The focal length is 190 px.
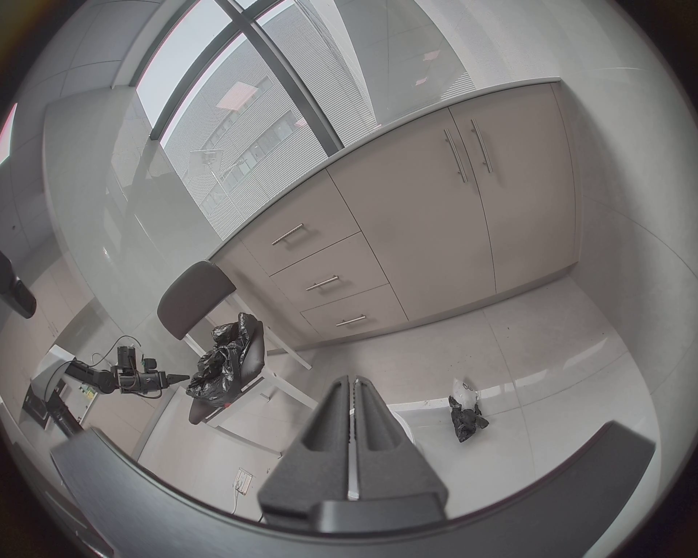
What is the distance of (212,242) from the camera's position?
1.312 metres

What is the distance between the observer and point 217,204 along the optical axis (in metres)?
1.157

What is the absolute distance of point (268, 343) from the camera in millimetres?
1101

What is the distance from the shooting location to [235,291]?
2.511 feet

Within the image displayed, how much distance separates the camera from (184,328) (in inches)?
25.77

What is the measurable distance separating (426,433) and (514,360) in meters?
0.396

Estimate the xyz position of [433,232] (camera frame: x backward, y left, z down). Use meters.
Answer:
(-0.551, -0.264, -0.148)

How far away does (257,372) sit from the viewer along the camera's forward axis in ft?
1.585

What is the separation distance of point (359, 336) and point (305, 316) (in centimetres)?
31.6

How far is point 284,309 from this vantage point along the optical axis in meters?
0.881

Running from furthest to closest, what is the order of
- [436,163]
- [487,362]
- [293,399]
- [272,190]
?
[272,190] → [293,399] → [487,362] → [436,163]

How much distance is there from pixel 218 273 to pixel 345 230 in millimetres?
571

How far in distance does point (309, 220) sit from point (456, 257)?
0.509 metres

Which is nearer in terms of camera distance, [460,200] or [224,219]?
[460,200]

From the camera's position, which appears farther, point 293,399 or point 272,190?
point 272,190

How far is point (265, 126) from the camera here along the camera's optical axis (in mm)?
805

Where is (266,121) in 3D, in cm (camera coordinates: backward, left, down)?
(-78.7, 45.4, -86.7)

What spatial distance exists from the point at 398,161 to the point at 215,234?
1.534 metres

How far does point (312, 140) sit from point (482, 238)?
910 mm

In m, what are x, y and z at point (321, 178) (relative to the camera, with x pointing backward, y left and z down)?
(-0.511, 0.081, -0.300)

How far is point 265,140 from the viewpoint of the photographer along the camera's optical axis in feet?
2.810

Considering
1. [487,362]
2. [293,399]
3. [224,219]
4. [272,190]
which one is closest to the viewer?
[487,362]
